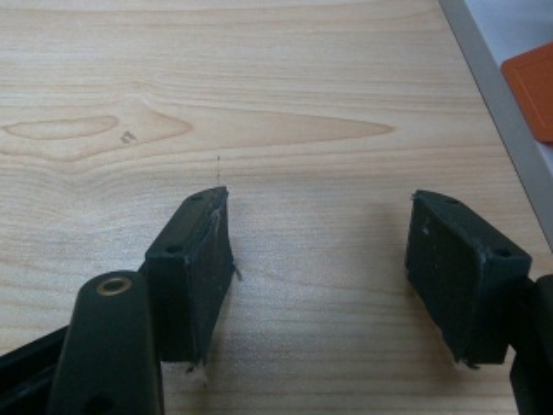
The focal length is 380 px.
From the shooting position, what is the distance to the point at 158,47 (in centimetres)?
15.2

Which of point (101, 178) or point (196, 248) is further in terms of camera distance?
point (101, 178)

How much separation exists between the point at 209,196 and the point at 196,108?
0.194 ft

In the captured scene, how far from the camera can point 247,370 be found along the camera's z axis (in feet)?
0.310

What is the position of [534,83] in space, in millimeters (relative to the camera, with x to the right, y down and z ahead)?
(86, -41, 122)

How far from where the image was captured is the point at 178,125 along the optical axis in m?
0.132

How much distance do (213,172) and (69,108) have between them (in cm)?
5.8

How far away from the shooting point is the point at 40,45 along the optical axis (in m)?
0.148

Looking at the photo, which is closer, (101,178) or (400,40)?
(101,178)

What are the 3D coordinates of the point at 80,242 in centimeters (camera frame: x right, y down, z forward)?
(-5.6, 1.0, 10.9)

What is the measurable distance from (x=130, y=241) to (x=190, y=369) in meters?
0.040

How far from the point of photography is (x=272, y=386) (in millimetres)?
93

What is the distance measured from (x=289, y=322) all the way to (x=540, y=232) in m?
0.087

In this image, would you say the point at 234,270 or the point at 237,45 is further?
the point at 237,45

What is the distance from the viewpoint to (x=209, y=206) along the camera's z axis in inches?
3.30

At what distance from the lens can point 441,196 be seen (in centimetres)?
9.1

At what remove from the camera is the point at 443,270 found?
0.079m
